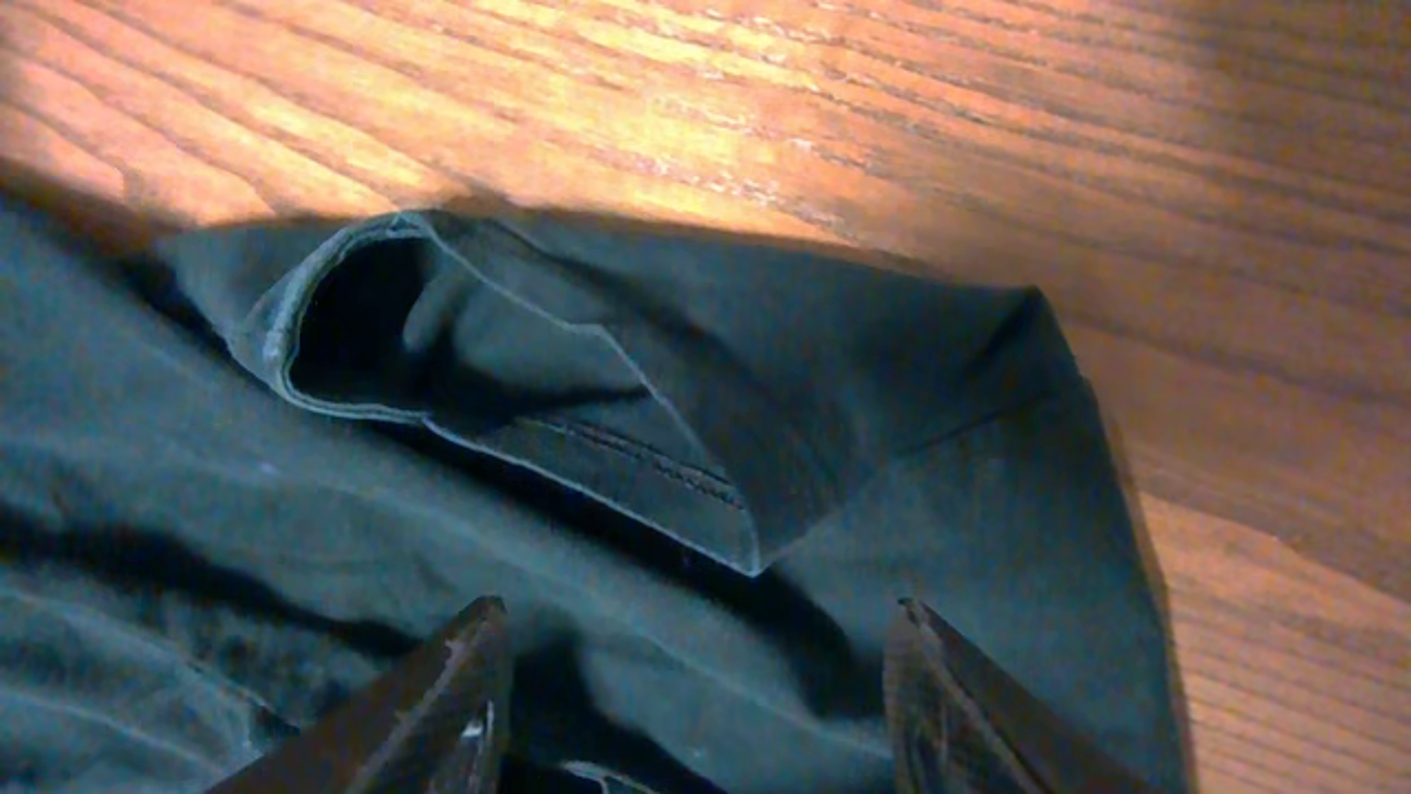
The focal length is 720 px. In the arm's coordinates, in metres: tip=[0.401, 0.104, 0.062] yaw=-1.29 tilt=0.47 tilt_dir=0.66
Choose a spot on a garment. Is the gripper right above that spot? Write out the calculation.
Garment: pixel (790, 495)
Where the gripper would land: (746, 566)
Offset right in the picture: about 0.008 m
Offset up in the picture: about 0.014 m
Picture right, in the arm's axes = (cos(yaw), sin(yaw)) = (cos(-1.29), sin(-1.29)) = (0.277, -0.961)
Picture up, in the arm's axes = (-sin(yaw), cos(yaw)) = (0.961, 0.277)
Move = offset right * picture right + offset up * picture up = 0.008 * (0.277, -0.961) + 0.014 * (0.961, 0.277) = (0.016, -0.004) m
Target = tip + move = (0.401, 0.104) + (0.016, -0.004) = (0.417, 0.100) m
Length of the move = sqrt(0.016^2 + (-0.004)^2) = 0.016 m
Lined up (within 0.02 m)? 0.016 < 0.02, so yes
